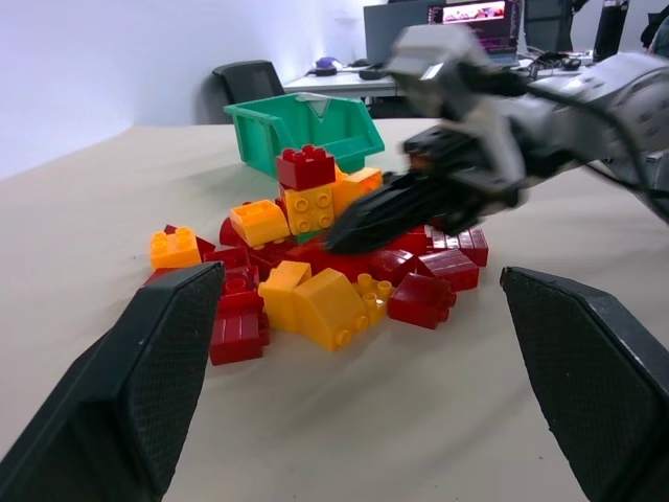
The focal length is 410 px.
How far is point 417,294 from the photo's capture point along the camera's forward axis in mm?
247

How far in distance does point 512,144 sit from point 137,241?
1.066 ft

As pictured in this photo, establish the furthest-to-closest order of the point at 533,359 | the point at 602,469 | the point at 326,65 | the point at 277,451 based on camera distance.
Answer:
the point at 326,65 → the point at 277,451 → the point at 533,359 → the point at 602,469

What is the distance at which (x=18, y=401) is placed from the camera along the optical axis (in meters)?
0.22

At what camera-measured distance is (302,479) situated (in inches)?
6.62

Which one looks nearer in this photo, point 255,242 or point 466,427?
point 466,427

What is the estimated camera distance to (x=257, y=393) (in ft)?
0.69

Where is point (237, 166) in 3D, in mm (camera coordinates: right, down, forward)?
(-135, -120, 577)

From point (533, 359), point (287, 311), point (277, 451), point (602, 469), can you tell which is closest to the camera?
point (602, 469)

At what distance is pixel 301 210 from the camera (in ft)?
0.96

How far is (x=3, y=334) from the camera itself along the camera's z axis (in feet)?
0.89

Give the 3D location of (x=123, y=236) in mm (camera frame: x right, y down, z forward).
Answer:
(-202, -15, 393)

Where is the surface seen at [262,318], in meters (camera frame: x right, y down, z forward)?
(-0.043, 0.040, 0.248)

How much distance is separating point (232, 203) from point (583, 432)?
1.389 ft

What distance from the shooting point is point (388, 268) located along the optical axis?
271 millimetres

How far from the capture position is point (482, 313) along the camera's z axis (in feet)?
0.84

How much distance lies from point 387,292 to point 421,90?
0.12m

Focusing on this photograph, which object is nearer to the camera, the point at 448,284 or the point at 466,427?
the point at 466,427

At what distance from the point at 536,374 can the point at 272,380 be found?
0.16m

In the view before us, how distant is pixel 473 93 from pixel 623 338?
176 millimetres

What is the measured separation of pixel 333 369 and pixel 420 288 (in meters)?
0.07

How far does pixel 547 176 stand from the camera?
247mm

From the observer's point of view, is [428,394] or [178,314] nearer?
[178,314]
